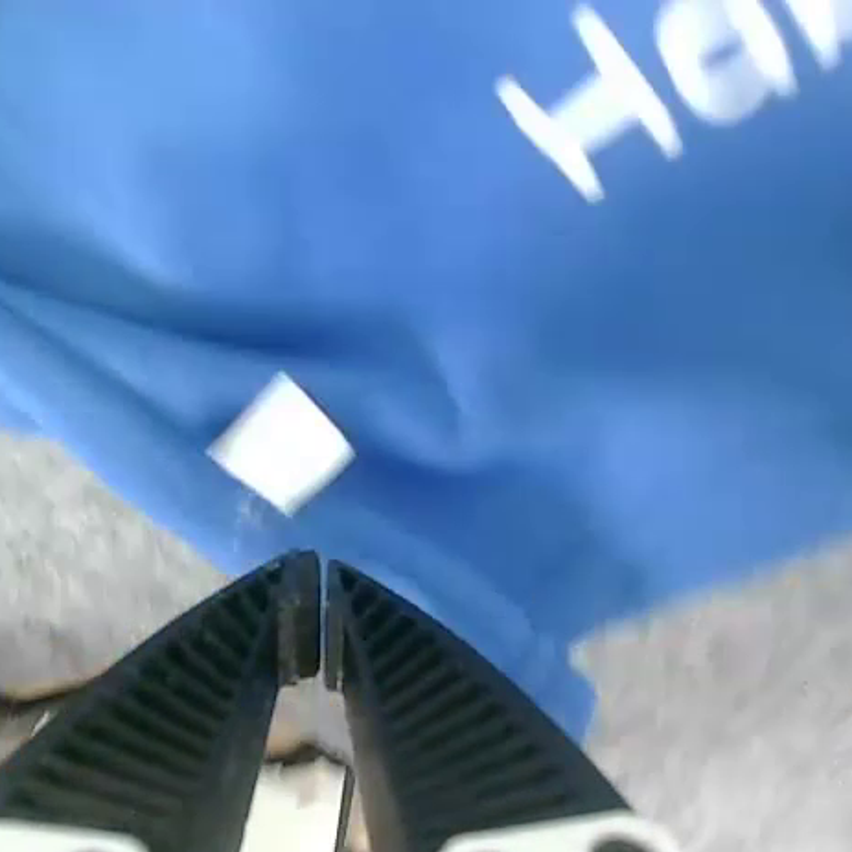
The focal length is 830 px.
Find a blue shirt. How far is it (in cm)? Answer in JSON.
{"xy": [414, 276], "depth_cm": 16.3}
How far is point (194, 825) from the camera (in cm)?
8.0
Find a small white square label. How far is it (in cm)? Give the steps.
Position in the image: (282, 444)
Edge pixels: (243, 410), (321, 488)
Span in pixels = √((321 − 243)² + (488 − 410)²) = 110 px
Real span ≈ 2.5 cm
Distance = focal length × real span ÷ span in pixels = 830 × 2.5 ÷ 110 = 18.9 cm
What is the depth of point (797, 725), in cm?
23.7
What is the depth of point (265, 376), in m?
0.18
